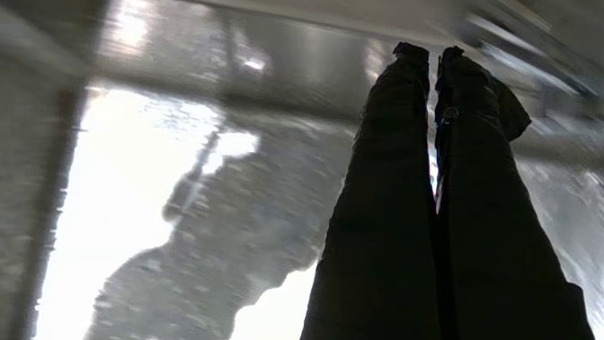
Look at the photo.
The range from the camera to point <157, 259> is 0.422 m.
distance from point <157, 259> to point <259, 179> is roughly 0.086 m
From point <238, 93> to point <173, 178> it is 0.075 m.
